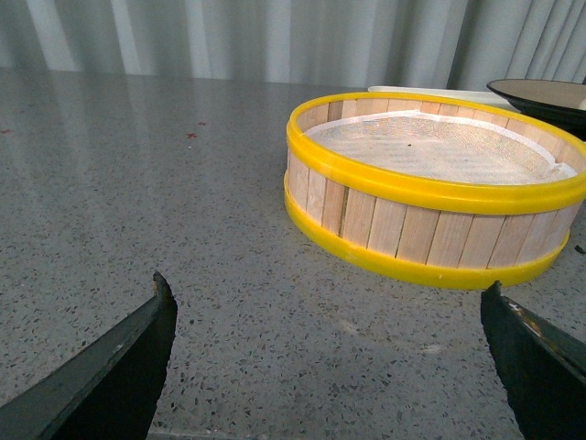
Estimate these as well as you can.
Query: what depth is point x=344, y=240 at
Result: About 0.230 meters
Query: what depth is point x=211, y=165 at
Result: About 0.360 meters
Query: what depth is point x=162, y=187 at
Result: About 0.314 meters
Query: what depth is point x=485, y=149 at
Result: About 0.339 meters
Query: what depth is point x=100, y=344 at
Result: About 0.075 meters
Query: what depth is point x=302, y=347 at
Result: About 0.175 meters
